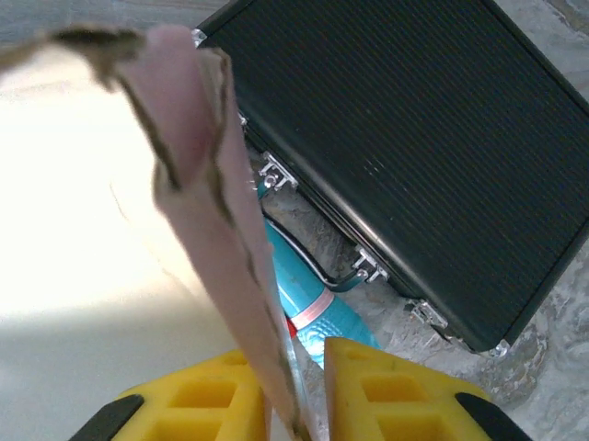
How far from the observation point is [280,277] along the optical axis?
9.60 inches

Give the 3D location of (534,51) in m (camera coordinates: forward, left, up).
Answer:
(0.273, -0.183, 0.130)

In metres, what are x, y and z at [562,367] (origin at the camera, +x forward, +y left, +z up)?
(0.316, -0.237, -0.130)

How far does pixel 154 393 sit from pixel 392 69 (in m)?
0.247

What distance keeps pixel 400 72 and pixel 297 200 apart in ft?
0.393

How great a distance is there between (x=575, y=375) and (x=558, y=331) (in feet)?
0.134

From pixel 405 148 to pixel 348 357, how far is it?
0.193 meters

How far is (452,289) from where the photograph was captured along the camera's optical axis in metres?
0.236

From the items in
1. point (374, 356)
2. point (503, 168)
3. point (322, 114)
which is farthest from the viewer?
point (503, 168)

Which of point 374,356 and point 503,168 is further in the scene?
point 503,168

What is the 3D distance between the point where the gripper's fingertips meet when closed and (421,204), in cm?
17.4

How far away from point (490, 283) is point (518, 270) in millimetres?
25

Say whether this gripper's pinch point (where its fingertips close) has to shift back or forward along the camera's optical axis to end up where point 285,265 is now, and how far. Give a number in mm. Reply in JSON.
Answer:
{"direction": "forward", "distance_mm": 153}

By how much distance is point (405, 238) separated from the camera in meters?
0.234

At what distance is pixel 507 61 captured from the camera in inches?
10.56

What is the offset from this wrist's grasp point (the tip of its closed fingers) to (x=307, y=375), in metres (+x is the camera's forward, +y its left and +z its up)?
(0.180, -0.008, -0.083)

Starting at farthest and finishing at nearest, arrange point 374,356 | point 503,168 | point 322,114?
point 503,168 > point 322,114 > point 374,356

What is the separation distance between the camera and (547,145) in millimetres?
266

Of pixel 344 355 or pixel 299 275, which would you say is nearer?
pixel 344 355

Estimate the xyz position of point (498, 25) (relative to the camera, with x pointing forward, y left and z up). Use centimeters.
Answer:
(27.0, -15.4, 14.9)

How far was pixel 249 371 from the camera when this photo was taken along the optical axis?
0.073 metres

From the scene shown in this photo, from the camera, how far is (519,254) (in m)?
0.248

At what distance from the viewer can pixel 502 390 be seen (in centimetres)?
30.2

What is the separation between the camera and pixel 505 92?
0.868 feet

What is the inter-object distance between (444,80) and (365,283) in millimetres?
163

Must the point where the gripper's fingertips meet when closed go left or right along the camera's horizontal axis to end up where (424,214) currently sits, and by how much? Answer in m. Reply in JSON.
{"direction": "right", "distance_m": 0.085}

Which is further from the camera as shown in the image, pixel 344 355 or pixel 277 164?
pixel 277 164
